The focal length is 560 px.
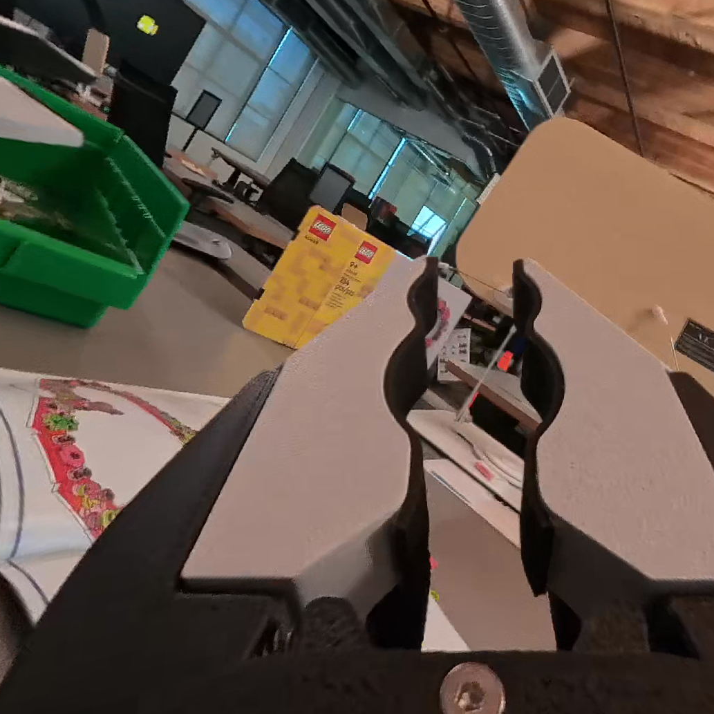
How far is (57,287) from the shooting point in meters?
0.367

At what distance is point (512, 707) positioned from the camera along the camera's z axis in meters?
0.051

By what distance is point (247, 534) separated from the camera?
0.076m

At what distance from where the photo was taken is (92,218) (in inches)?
20.35

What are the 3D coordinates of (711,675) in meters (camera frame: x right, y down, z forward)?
(0.033, 0.029, 0.048)

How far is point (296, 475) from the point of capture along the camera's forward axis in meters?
0.082

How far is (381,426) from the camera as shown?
0.087m

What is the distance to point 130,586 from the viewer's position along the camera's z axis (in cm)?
7.3

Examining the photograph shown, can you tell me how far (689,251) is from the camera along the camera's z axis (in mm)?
528

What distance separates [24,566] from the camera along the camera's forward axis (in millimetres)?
212

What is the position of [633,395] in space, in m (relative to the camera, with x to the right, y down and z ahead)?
(0.045, 0.006, 0.083)

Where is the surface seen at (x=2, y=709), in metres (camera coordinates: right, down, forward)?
(-0.032, 0.033, 0.065)
